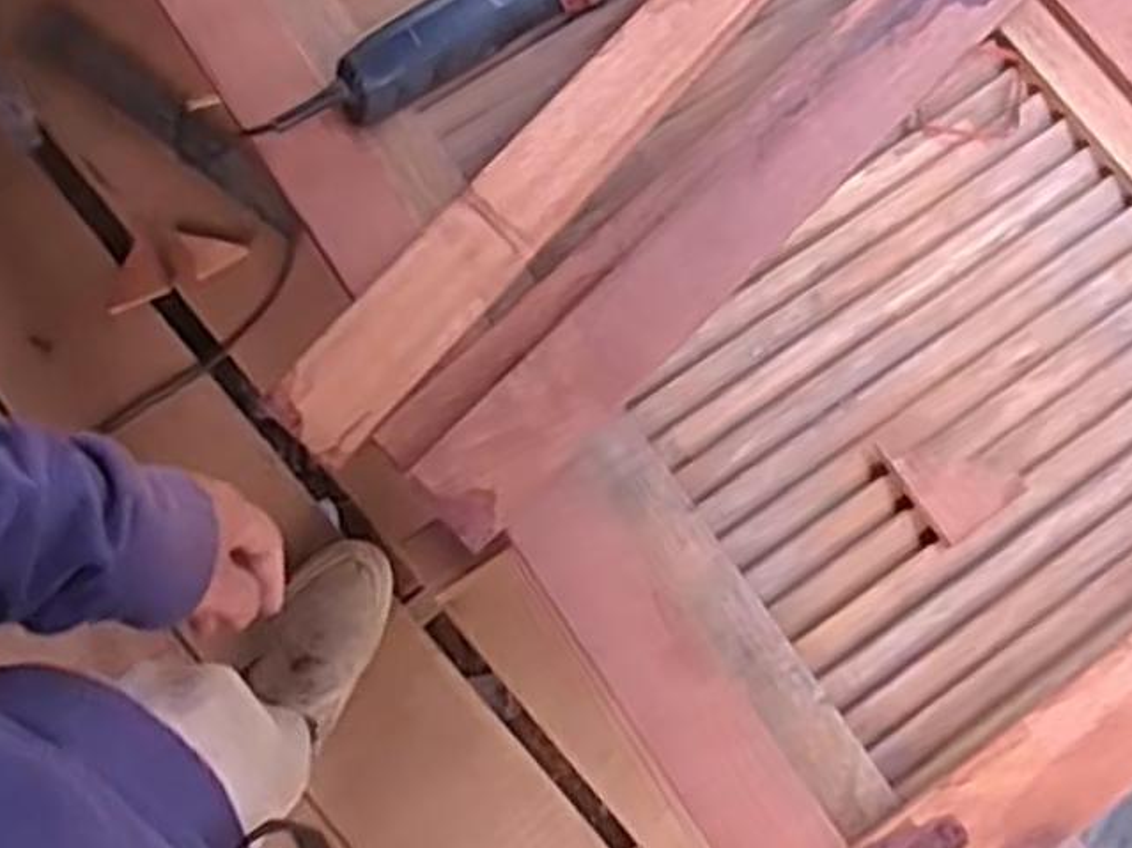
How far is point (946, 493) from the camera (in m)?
0.838
